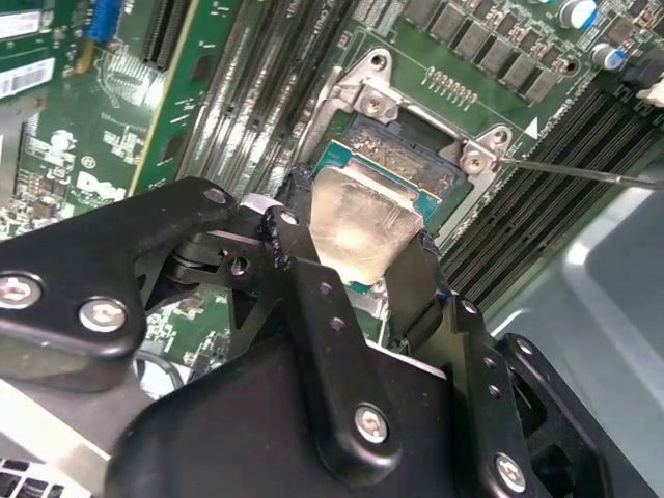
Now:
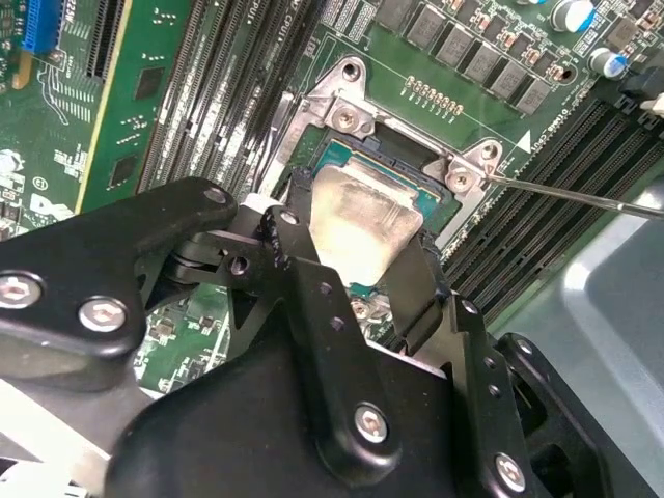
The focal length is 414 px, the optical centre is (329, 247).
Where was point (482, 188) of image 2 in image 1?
[493, 170]
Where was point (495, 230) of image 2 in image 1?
[503, 210]
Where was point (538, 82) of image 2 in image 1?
[546, 73]
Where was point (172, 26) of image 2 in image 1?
[225, 18]
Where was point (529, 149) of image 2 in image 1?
[536, 135]
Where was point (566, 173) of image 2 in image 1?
[569, 157]
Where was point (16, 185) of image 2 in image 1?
[66, 163]
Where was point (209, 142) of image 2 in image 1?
[247, 125]
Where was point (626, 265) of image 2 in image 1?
[622, 242]
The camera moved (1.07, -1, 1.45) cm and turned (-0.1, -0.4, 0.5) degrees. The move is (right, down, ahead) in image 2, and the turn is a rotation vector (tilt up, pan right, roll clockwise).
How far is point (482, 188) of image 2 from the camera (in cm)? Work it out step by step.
Match in image 1: (493, 170)
Lens distortion: small
With the camera's turn undone = (493, 170) rotated by (0.1, 0.4, -0.5) degrees = (496, 168)
Parallax in y = 168 - 188 = -20 px
Pixels from centre = 168 - 247 = -79 px
Depth = (focal length * move down - pixels from centre * move ahead) / parallax = (414 * (-1) - (-79) * 1.45) / (-20) = (-414 - (-114.55)) / (-20) = -299.45 / (-20) = 15.0 cm
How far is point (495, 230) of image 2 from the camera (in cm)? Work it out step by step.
Match in image 1: (503, 210)
Lens distortion: small
With the camera's turn undone = (503, 210) rotated by (0.1, 0.4, -0.5) degrees = (506, 208)
Parallax in y = 208 - 230 = -22 px
Pixels from centre = 208 - 247 = -39 px
Depth = (focal length * move down - pixels from centre * move ahead) / parallax = (414 * (-1) - (-39) * 1.45) / (-22) = (-414 - (-56.55)) / (-22) = -357.45 / (-22) = 16.2 cm
